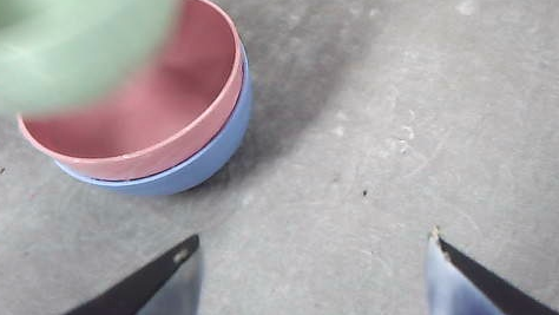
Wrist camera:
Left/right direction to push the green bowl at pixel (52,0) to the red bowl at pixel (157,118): right.
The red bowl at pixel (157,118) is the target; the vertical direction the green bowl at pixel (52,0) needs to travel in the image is down.
